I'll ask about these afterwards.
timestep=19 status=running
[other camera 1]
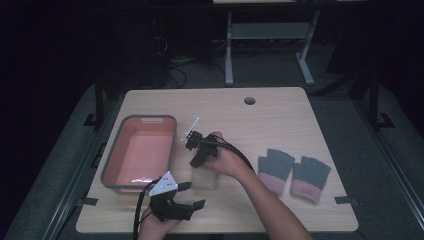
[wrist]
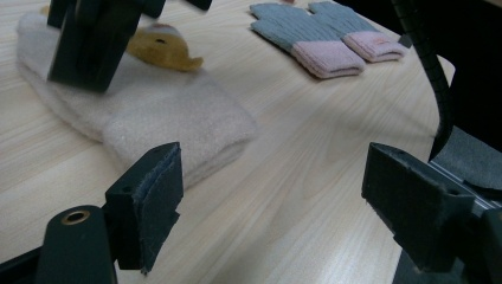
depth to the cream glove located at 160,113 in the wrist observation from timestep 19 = 17 centimetres
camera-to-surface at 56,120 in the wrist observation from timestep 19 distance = 16 centimetres
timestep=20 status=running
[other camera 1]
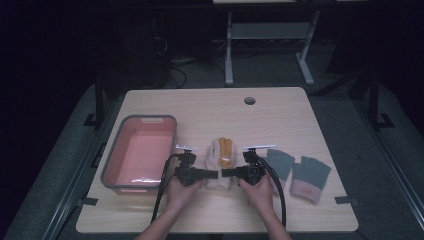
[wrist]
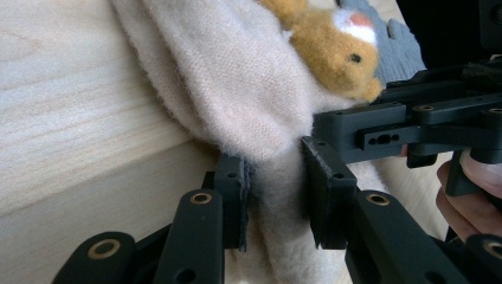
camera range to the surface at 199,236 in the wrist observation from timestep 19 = 14 centimetres
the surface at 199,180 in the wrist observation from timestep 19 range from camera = 16 centimetres
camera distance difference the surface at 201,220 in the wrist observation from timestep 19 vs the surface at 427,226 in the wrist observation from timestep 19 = 8 centimetres
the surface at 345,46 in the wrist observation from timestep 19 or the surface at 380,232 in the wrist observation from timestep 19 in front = the surface at 380,232 in the wrist observation from timestep 19
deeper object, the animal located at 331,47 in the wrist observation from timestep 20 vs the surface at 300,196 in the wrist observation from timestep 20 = the animal located at 331,47 in the wrist observation from timestep 20
